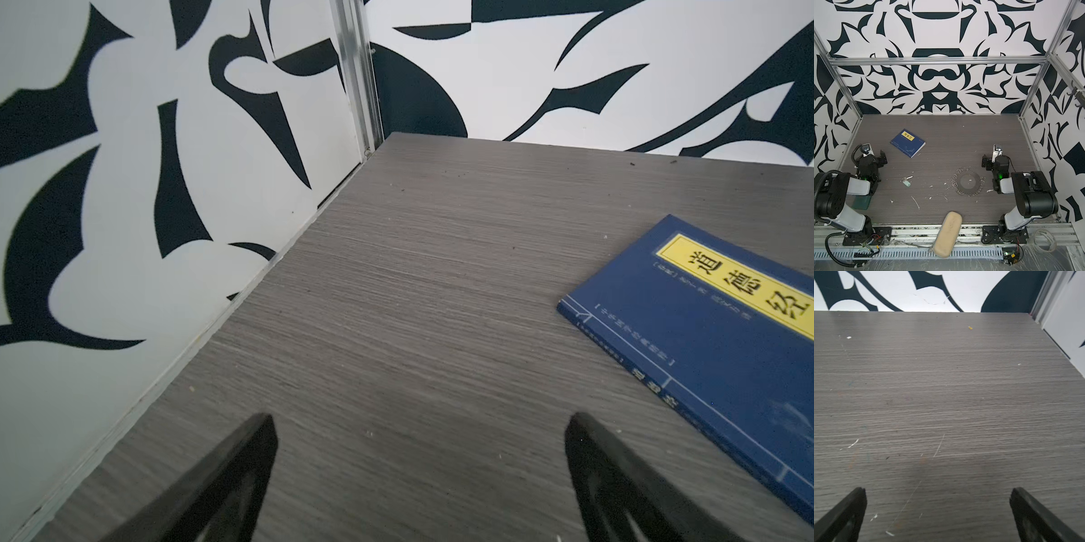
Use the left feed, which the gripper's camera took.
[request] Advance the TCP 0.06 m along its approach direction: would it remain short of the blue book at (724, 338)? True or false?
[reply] True.
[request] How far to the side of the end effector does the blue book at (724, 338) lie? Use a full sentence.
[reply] Centering the tool tip on the blue book at (724, 338) calls for a sideways translation of 18.4 cm to the right.
